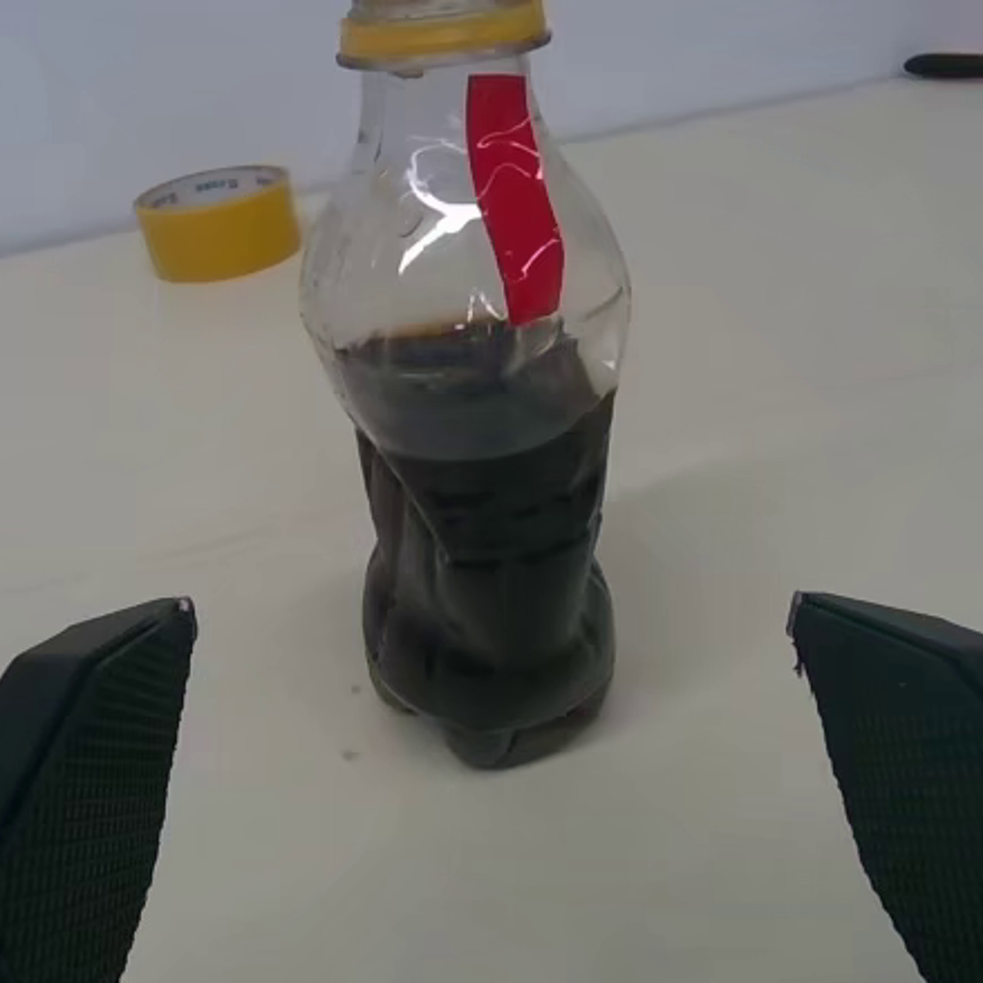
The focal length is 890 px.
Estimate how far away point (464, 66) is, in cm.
12.7
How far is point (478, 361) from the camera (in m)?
0.140
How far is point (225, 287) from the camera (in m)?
0.447
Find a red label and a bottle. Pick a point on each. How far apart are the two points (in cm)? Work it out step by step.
Red label: at (504, 157), depth ≈ 13.3 cm
Bottle: at (464, 301), depth ≈ 13.8 cm
Difference in the image plane ≈ 2.1 cm
Depth difference = 13.8 − 13.3 = 0.5 cm
Distance = √(difference in the image plane² + depth difference²) = √(2.1² + 0.5²) = 2.2 cm
